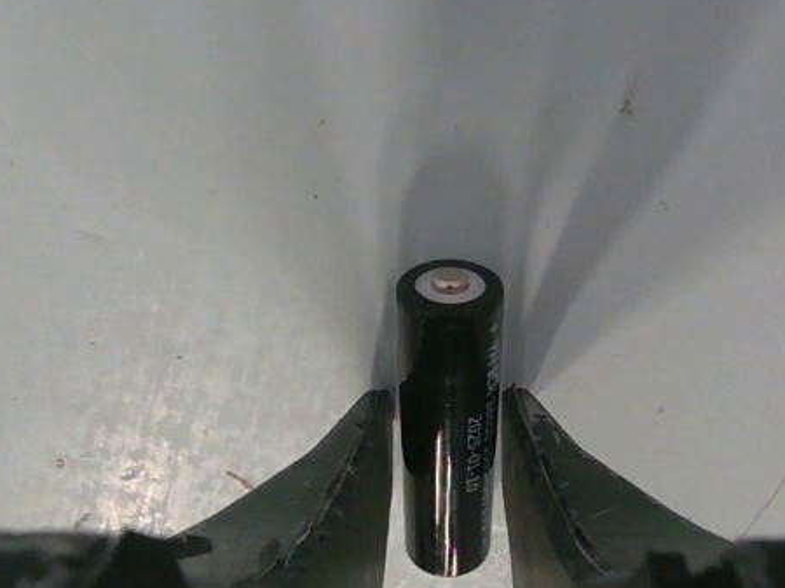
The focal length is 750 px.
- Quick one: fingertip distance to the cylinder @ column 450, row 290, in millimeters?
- ~33 mm.
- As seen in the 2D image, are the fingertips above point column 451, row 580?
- Yes.
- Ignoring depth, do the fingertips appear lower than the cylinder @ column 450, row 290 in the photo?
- Yes.
